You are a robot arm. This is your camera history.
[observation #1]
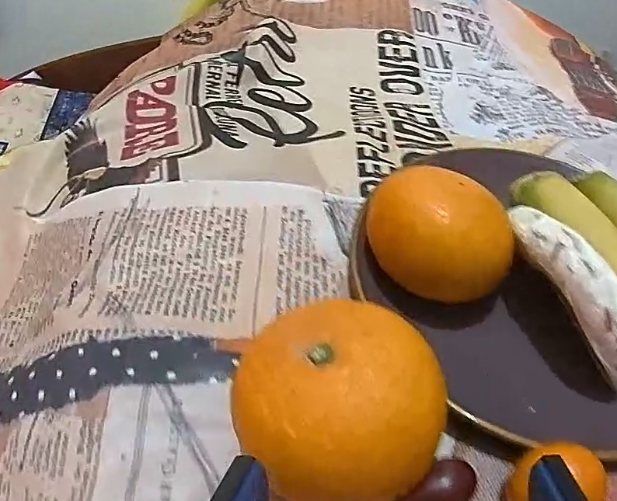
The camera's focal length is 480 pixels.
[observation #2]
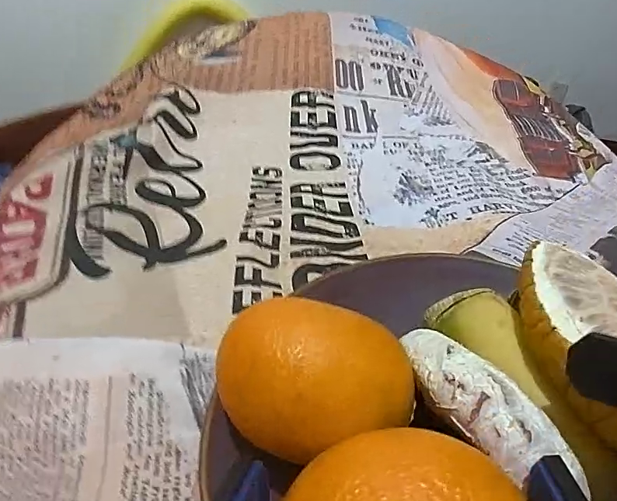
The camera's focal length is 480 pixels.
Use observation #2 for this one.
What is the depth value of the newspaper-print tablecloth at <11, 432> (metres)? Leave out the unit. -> 0.152
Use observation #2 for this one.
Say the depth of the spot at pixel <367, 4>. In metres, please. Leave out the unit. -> 1.307
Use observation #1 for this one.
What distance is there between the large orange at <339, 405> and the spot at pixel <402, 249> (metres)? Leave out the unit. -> 0.079
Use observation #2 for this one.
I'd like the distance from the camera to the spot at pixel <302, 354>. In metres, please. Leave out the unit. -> 0.127
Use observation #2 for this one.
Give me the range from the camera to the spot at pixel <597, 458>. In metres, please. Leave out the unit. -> 0.114
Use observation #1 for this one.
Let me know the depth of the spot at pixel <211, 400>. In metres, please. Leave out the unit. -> 0.164
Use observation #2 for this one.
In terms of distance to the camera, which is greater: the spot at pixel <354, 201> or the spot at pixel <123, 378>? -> spot at pixel <354, 201>
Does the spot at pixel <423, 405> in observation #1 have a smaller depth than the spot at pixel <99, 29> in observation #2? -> yes
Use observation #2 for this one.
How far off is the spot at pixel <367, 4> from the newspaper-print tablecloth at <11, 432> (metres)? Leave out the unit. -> 1.437
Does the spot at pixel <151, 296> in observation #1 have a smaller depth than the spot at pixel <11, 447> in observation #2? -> no
